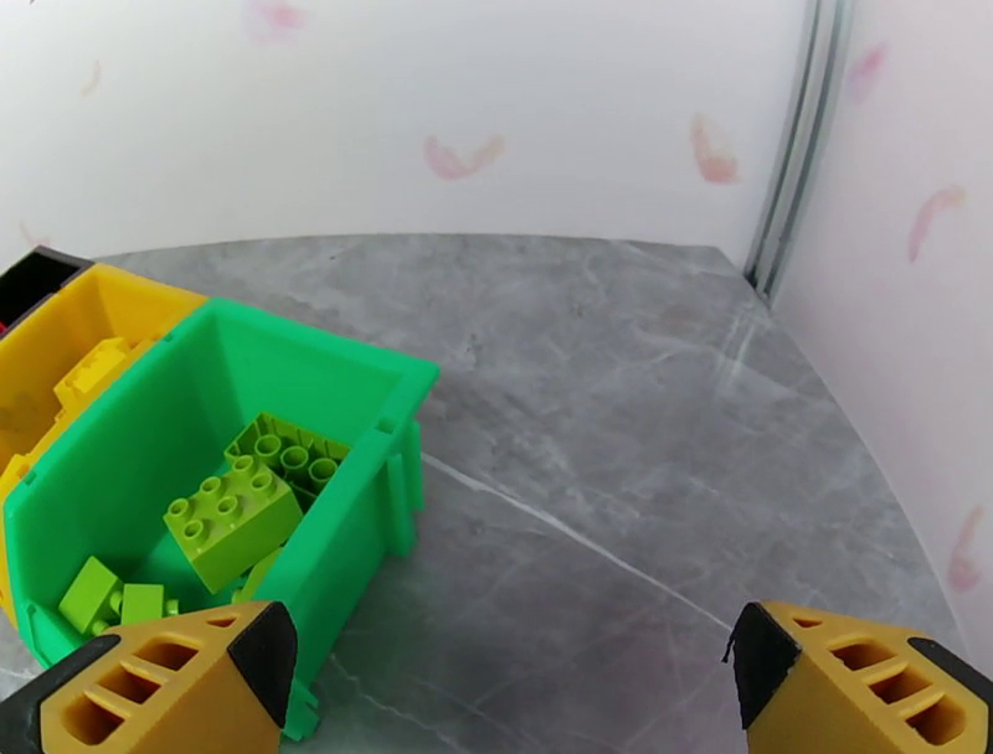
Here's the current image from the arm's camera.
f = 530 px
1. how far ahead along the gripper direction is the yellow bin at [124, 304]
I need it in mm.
About 164 millimeters.
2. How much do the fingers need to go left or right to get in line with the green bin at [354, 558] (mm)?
Left by 56 millimeters.
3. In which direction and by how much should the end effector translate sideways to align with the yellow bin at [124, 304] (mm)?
Left by 217 millimeters.
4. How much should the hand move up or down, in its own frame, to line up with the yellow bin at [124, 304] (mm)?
Up by 18 millimeters.
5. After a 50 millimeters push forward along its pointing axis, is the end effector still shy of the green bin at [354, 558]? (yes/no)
Yes.
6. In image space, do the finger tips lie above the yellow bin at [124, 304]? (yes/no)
No.
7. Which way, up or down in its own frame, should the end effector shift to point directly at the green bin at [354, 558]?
Down.
